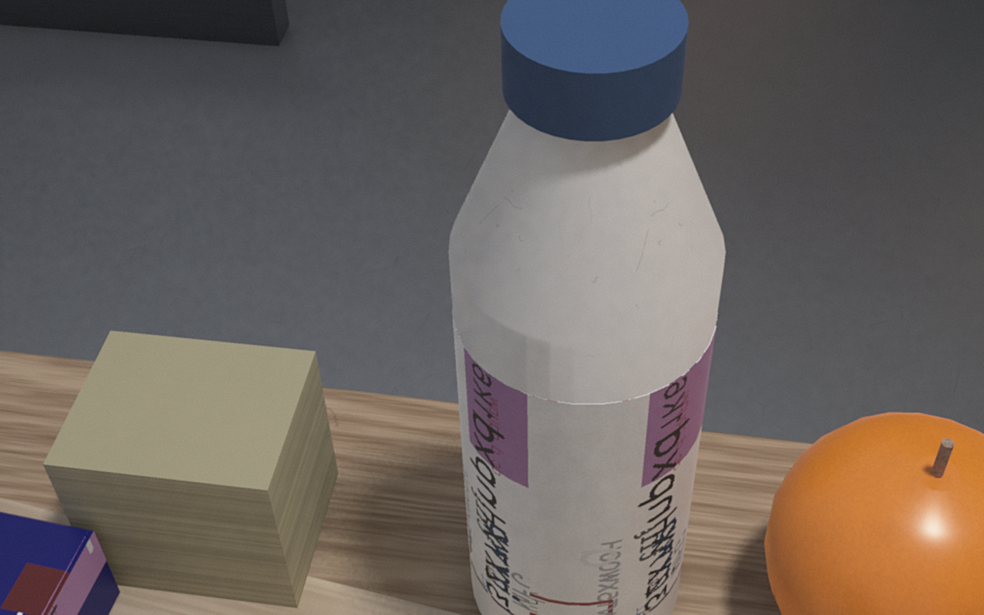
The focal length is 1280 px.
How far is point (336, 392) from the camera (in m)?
0.36
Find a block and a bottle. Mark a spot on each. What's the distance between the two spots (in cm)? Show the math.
Block: pixel (199, 466), depth ≈ 28.4 cm
Bottle: pixel (584, 316), depth ≈ 21.9 cm
Offset in the image plane ≈ 8.8 cm
Depth offset = 28.4 - 21.9 = 6.5 cm
Total distance = √(offset in the image plane² + depth offset²) = √(8.8² + 6.5²) = 10.9 cm
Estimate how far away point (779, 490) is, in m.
0.29
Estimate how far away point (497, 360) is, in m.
0.23
